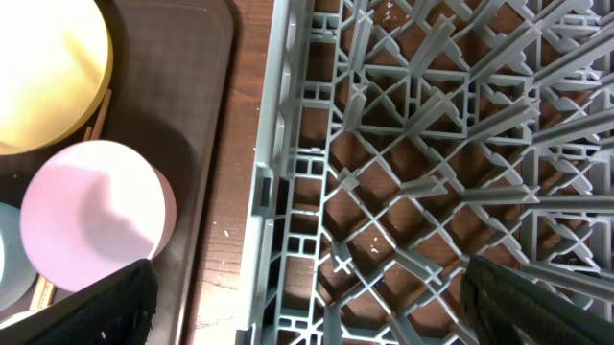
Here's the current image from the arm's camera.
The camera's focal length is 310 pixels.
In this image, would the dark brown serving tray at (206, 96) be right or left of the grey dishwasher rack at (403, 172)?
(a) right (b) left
(b) left
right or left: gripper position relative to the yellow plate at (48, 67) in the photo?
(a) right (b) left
(a) right
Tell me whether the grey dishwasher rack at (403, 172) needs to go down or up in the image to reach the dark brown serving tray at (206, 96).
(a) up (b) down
(a) up
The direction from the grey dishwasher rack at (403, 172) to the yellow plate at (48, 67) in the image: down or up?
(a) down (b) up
(b) up
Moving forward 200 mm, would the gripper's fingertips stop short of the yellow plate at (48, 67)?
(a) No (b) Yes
(b) Yes
